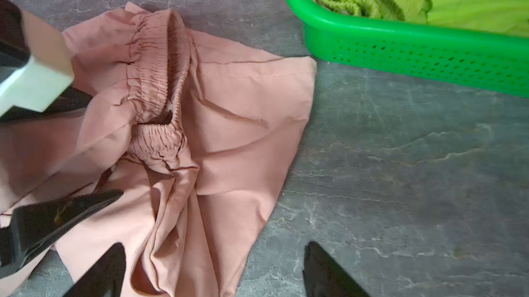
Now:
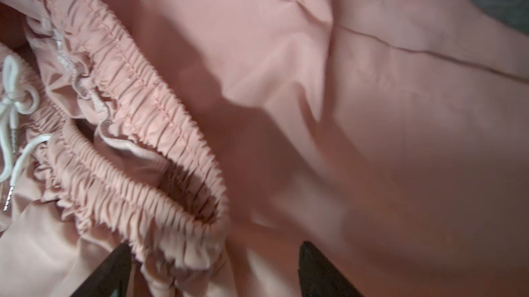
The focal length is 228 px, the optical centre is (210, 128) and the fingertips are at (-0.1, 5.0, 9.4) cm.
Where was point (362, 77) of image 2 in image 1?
[214, 77]
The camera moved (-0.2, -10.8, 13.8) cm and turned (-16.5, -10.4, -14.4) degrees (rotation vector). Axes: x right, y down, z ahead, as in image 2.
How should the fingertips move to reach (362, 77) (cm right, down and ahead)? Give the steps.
Same point in image 1: (214, 77)
Lens distortion: small
Corrected for the turn = (214, 77) rotated by (16.5, 10.4, 14.4) degrees = (282, 8)
Shift in x = 282 - 362 = -80 px
Pixels from centre = 282 - 210 = 72 px
Depth = (focal length × move right - pixels from centre × move ahead) / shift = (228 × (-0.2) - 72 × 13.8) / (-80) = (-45.6 - 993.6) / (-80) = -1039.2 / (-80) = 13.0 cm
Right of the camera ≈ 8.7 cm
Down from the camera ≈ -2.7 cm
Offset = (right, down, depth) - fingertips = (8.7, -2.7, 13.0) - (-0.1, 5.0, 9.4) = (8.8, -7.7, 3.6) cm
Would closing now pinch that exact spot? no
